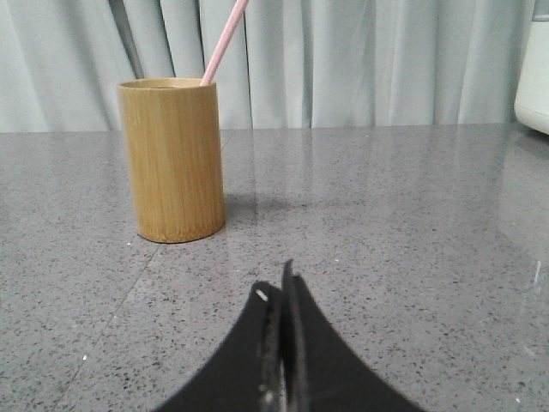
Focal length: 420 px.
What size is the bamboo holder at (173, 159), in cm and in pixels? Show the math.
Actual size ≈ 15.0 cm
Opposite edges: (166, 78), (181, 242)
Size in the image = sqrt((181 - 166)^2 + (242 - 78)^2) = 165 px
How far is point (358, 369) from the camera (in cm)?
7.2
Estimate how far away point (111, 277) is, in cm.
31.8
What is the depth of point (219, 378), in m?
0.07
